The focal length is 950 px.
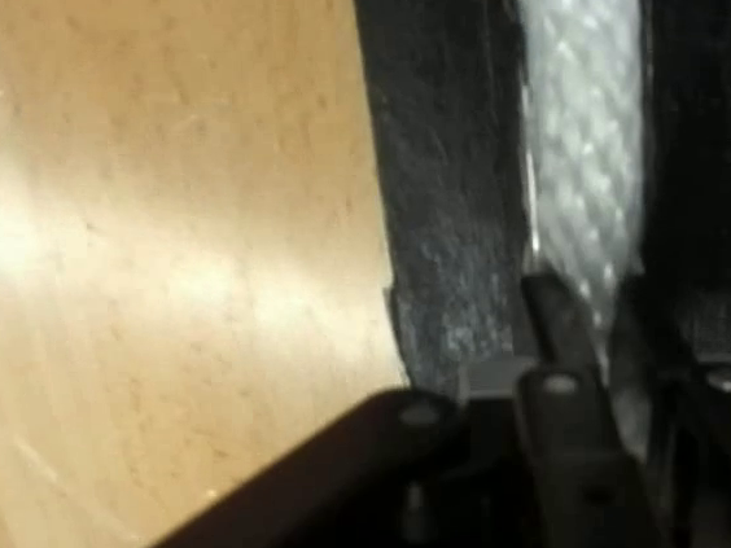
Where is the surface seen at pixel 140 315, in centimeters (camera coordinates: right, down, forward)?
(-5.6, 1.1, 24.7)

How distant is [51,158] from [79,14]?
0.035 meters

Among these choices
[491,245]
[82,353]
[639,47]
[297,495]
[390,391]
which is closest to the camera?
[297,495]

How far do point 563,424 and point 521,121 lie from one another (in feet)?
0.204

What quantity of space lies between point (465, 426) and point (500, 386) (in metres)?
0.016

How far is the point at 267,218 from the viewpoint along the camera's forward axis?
22.9 centimetres

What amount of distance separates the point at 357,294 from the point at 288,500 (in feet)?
0.443

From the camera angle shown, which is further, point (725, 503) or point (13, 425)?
point (13, 425)

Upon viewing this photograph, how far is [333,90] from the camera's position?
0.701 feet

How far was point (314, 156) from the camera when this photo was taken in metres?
0.221

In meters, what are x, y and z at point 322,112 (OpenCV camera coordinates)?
(-0.009, -0.036, 0.216)

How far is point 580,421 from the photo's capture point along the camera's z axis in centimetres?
11.0

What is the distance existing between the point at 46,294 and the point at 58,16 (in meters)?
0.070

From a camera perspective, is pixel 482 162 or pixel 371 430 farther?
pixel 482 162

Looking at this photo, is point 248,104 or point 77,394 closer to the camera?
point 248,104

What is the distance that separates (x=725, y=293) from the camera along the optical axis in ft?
0.527

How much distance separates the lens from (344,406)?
0.812 ft

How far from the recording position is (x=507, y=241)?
0.166 m

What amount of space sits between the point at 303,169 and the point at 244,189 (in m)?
0.016

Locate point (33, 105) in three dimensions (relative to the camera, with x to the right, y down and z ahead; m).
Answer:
(-0.075, -0.038, 0.229)

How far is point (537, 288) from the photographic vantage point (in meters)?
0.157

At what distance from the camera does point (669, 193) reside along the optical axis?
0.155 meters

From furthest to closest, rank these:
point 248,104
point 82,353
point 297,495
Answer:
point 82,353 > point 248,104 > point 297,495
